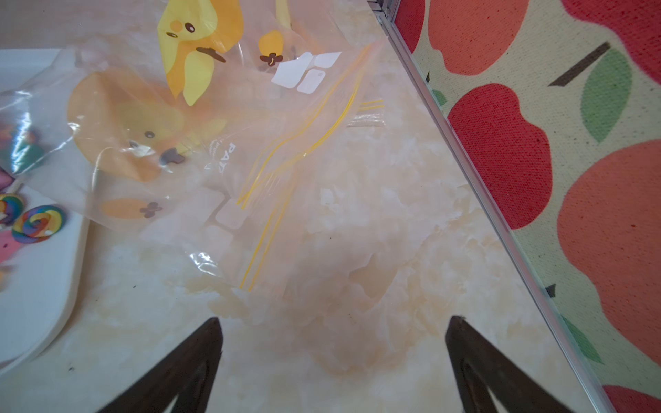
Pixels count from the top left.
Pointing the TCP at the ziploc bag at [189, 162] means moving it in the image up.
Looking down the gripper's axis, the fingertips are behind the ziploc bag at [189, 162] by 14.0 cm.
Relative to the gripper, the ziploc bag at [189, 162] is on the left.
